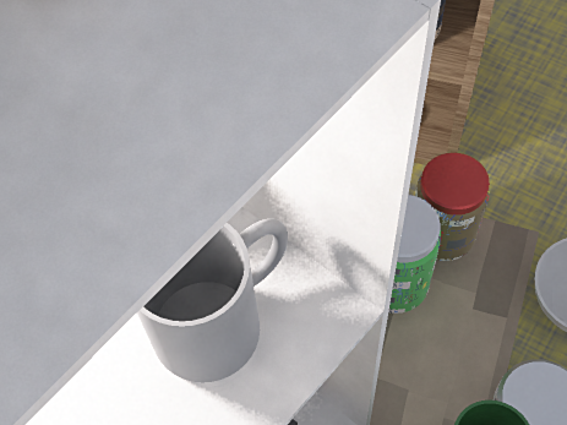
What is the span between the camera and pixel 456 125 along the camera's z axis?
941 millimetres

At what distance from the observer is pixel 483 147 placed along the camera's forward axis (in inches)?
40.58

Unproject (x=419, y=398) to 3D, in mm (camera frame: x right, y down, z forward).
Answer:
(136, 187, 882)

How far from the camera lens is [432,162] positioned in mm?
886

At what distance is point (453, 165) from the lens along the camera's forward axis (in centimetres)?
88.2

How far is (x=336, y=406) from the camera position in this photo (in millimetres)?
868

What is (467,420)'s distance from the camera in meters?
0.804

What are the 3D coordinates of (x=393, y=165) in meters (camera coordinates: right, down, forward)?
(0.056, -0.024, 0.452)

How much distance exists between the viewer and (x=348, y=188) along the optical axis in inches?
19.92

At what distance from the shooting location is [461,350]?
2.971 ft

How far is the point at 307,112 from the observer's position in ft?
1.062
